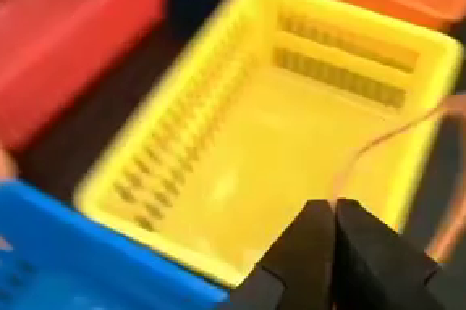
The width of the yellow basket located at (305,71) is 9.7 centimeters.
The image puts the blue basket located at (28,267) at a depth of 22.4 centimeters.
Looking through the camera, the yellow basket located at (305,71) is about 29.9 centimeters away.
From the viewpoint of this photo, the red basket located at (2,8) is 33.1 centimeters away.
